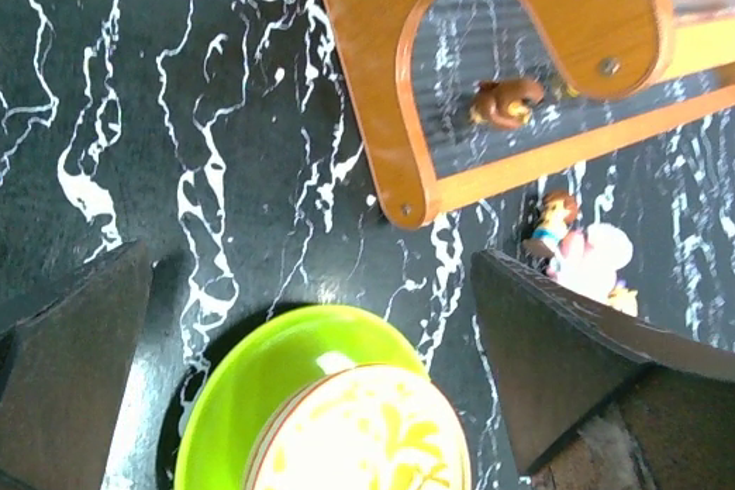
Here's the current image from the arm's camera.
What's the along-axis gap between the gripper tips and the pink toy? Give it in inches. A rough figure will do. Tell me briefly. 5 inches in the pointing direction.
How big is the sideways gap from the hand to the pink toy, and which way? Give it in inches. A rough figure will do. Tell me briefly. About 7 inches right.
